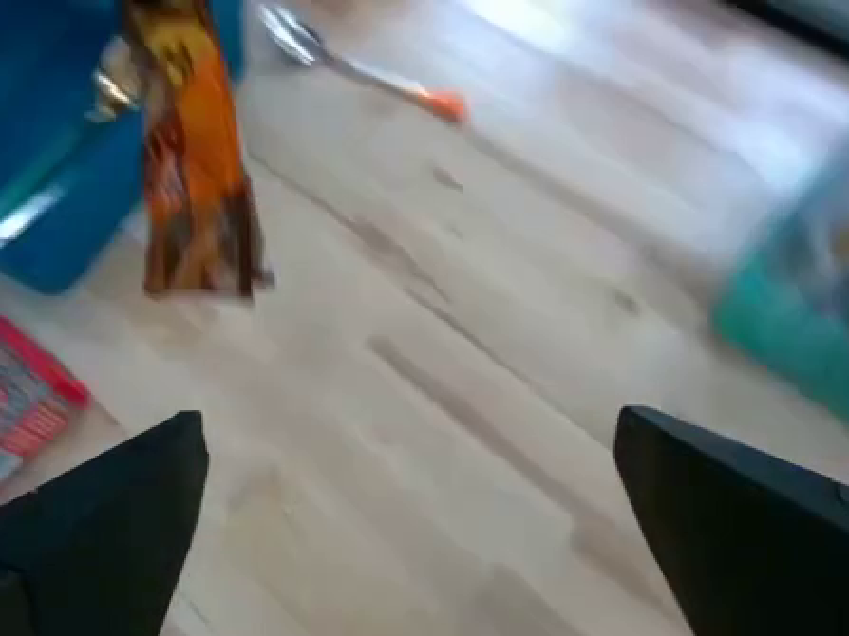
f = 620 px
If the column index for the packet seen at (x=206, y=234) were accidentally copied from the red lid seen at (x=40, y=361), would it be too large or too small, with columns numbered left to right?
too small
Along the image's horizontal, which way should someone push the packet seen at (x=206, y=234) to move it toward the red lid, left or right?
left
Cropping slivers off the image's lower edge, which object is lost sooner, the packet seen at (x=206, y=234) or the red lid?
the red lid
